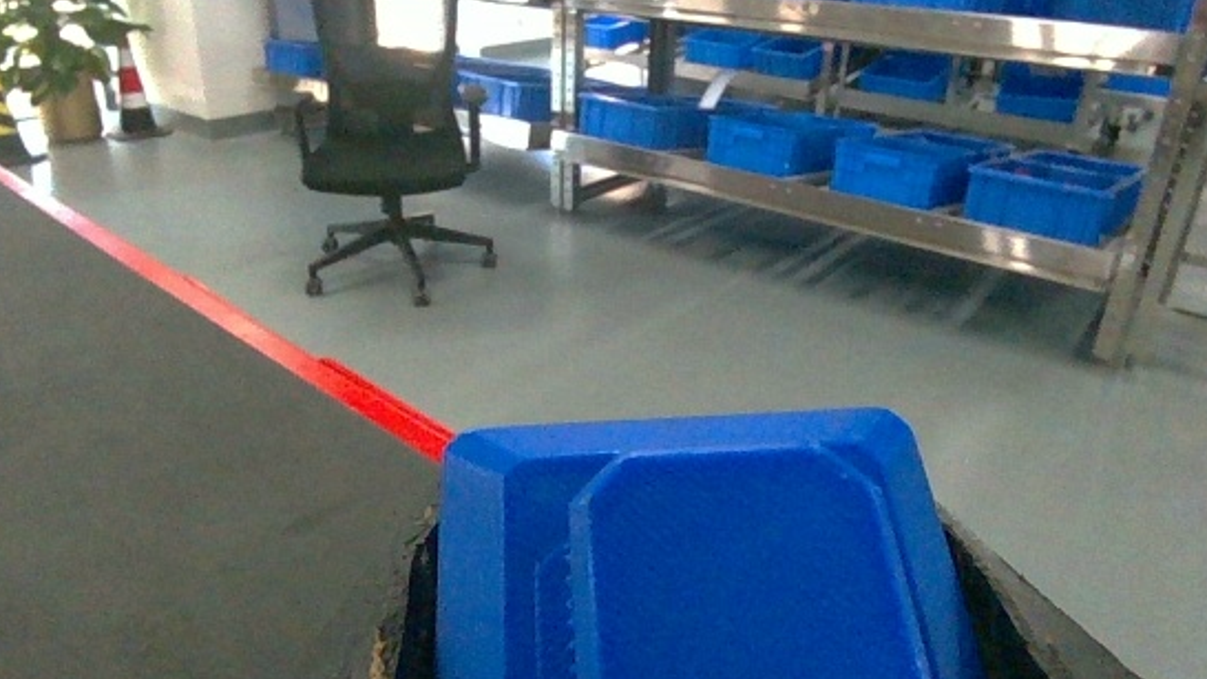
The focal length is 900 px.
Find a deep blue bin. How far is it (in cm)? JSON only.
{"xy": [706, 615], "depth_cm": 7.0}
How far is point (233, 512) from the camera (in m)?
0.596
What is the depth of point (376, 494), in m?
0.619
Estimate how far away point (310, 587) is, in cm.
53.3
